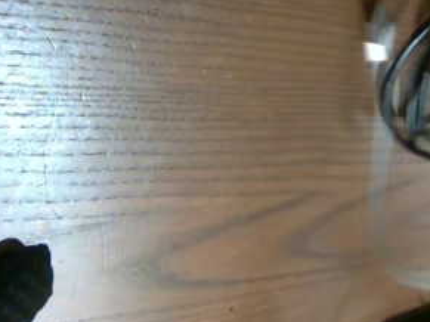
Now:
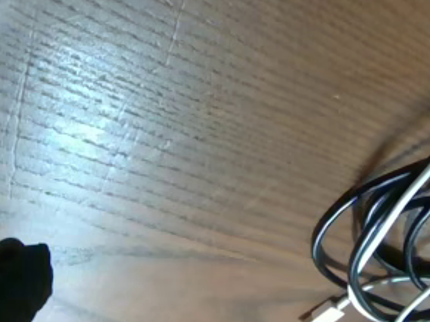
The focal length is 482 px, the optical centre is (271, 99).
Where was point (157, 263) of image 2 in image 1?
hidden
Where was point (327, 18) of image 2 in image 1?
out of view
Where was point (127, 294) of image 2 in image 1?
hidden
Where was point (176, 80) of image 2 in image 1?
out of view
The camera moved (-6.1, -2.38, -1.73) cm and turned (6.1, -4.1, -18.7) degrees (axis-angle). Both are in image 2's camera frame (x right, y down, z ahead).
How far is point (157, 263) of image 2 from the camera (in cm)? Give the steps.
In image 1: hidden, so can't triangulate
Estimated depth ≈ 21.6 cm
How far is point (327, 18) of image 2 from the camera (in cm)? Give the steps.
In image 1: out of view, so can't triangulate
Estimated depth ≈ 15.8 cm
